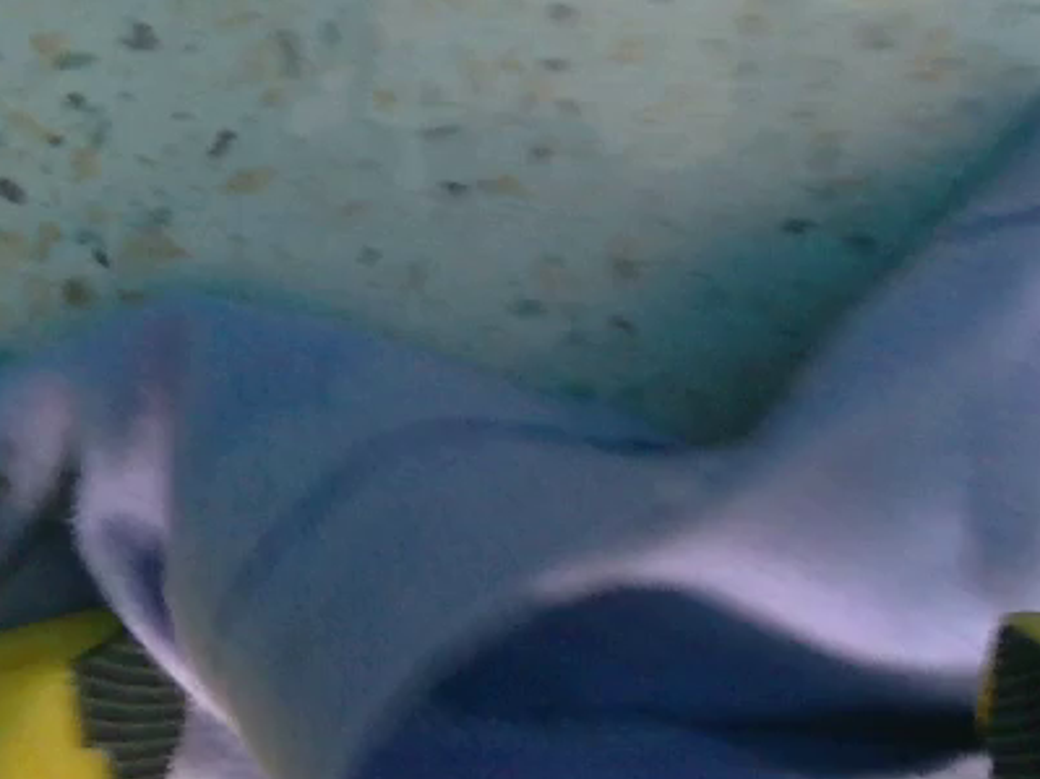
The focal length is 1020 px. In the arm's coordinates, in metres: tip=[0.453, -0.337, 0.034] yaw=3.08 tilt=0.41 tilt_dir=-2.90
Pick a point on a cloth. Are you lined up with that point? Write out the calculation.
Cloth: pixel (512, 652)
Going straight down, the gripper lands at: (565, 646)
Offset right in the image ≈ -0.005 m
Offset up in the image ≈ 0.001 m
Image right, in the arm's axes = (cos(yaw), sin(yaw)) = (cos(3.08), sin(3.08)) = (-0.998, 0.062)
Image up, in the arm's axes = (-sin(yaw), cos(yaw)) = (-0.062, -0.998)
Move = offset right × image right + offset up × image up = -0.005 × (-0.998, 0.062) + 0.001 × (-0.062, -0.998) = (0.005, -0.001) m
Target = tip + move = (0.453, -0.337) + (0.005, -0.001) = (0.458, -0.338) m
Distance to move = √(0.005² + (-0.001)²) = 0.005 m
Lined up (within 0.02 m)? 0.005 < 0.02, so yes
